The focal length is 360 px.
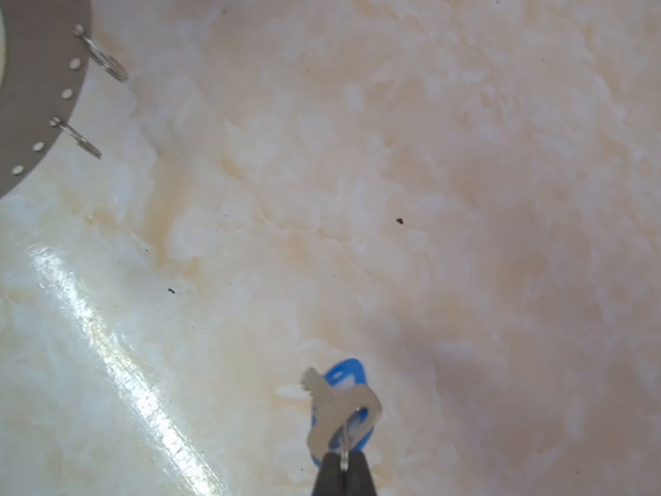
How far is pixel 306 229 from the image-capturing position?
0.211 meters

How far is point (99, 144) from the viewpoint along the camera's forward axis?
205 mm

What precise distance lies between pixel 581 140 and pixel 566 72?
0.144 feet

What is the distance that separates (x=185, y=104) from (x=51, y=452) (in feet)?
0.613

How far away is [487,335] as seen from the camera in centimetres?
21.3

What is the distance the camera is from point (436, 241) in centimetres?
21.8

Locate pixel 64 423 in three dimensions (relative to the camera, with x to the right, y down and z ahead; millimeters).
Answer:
(-137, 85, 185)

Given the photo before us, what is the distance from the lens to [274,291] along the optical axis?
0.204 metres

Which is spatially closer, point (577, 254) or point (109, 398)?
point (109, 398)

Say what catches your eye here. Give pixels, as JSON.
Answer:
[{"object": "dangling blue-tagged key", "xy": [338, 405]}]

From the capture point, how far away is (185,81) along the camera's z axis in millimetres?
215

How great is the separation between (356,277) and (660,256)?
20.6 centimetres

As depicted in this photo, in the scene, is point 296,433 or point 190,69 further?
point 190,69

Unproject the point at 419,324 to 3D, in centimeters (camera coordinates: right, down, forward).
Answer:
(5.3, 4.3, 21.0)

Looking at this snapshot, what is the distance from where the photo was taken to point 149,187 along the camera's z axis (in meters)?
0.205

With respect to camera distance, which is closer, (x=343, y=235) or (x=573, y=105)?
(x=343, y=235)

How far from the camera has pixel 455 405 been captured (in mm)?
206

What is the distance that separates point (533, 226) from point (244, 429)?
207 millimetres
